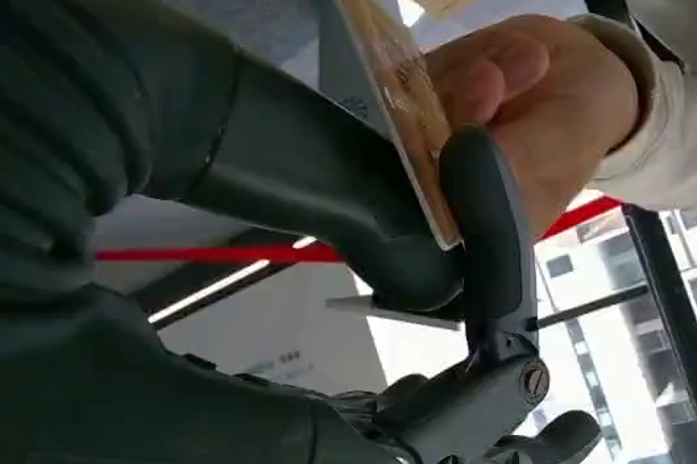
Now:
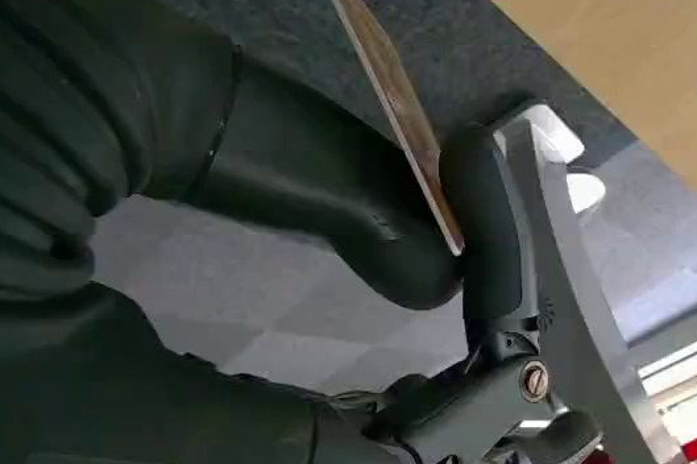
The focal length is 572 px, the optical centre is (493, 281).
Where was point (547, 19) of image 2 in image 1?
out of view
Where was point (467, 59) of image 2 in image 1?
out of view
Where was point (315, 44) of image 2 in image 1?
out of view
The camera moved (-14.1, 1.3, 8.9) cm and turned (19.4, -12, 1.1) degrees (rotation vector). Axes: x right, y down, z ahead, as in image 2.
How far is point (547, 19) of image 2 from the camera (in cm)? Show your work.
Match in image 1: out of view, so can't triangulate
Depth by eye: about 30.3 cm
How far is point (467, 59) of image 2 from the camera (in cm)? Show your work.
Match in image 1: out of view, so can't triangulate
Depth by eye: about 127.3 cm
